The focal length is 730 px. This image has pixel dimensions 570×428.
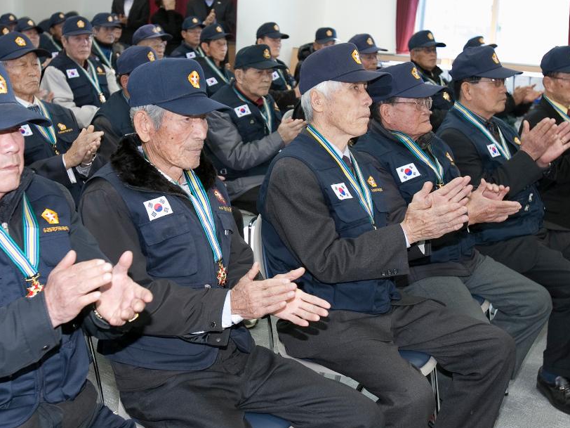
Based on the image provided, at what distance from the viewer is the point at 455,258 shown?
278 cm

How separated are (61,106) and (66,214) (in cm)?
235

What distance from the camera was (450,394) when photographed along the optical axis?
94.5 inches

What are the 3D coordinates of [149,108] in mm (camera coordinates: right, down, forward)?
(-374, -290, 1987)

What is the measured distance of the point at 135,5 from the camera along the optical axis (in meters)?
9.33

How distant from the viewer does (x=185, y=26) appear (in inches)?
268

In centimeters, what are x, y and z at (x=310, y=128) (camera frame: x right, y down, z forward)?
(8, -28, 238)

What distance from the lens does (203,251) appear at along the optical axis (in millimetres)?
1957

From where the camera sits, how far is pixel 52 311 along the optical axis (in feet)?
4.38

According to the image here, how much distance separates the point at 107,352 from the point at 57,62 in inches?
143

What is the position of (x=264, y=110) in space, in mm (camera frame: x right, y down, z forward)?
(-125, -616, 4339)

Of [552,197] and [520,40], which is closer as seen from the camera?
[552,197]

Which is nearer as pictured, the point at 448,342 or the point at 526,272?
the point at 448,342

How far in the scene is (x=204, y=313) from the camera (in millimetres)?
1796

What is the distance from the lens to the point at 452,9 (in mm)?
9100

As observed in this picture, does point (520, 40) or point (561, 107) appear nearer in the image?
point (561, 107)

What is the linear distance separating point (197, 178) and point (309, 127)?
488mm

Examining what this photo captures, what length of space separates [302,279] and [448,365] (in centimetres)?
56

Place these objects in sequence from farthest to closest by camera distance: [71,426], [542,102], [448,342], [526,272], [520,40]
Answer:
[520,40] > [542,102] > [526,272] > [448,342] > [71,426]

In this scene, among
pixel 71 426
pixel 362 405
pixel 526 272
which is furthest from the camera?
pixel 526 272

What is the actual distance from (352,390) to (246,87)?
256 centimetres

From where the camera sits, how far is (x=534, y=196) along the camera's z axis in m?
3.19

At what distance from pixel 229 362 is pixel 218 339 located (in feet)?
0.39
